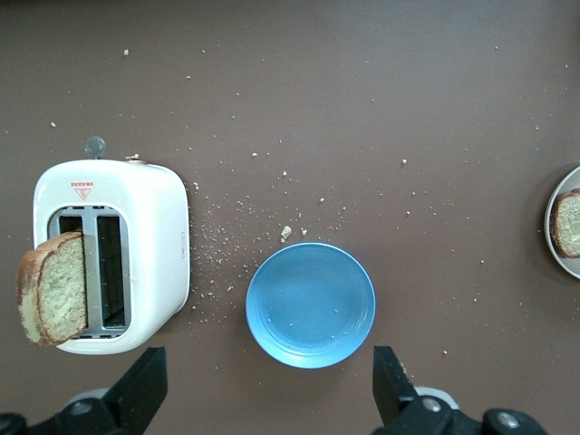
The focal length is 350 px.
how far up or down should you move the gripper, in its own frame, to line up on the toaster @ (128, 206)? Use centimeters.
Up: 6.0 centimeters
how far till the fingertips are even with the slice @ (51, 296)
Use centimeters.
Around 17.7 centimeters
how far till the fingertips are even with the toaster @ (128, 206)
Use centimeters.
Around 22.0 centimeters
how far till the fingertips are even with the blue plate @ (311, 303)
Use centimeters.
Around 38.0 centimeters
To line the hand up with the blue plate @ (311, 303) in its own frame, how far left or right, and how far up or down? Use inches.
Right: 1.5 inches; down: 3.9 inches
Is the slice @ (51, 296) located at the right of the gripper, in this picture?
No
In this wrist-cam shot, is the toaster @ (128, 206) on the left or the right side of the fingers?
Left
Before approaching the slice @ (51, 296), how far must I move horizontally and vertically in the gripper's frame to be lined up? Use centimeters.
Left: 22.8 centimeters; down: 2.8 centimeters
